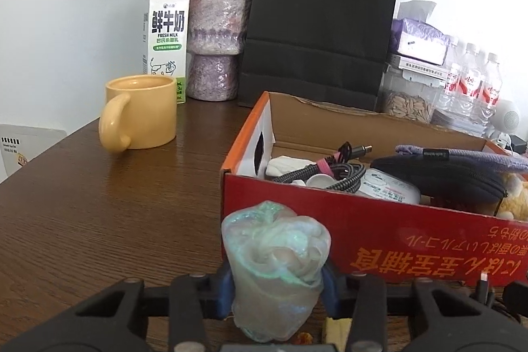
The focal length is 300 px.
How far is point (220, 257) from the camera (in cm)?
20.9
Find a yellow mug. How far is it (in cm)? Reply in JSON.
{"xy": [138, 115], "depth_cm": 31.7}
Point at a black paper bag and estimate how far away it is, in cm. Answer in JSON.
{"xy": [322, 7], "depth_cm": 46.0}
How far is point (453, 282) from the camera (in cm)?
19.8
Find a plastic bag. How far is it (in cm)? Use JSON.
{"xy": [277, 252], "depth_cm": 12.2}
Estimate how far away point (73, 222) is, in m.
0.212
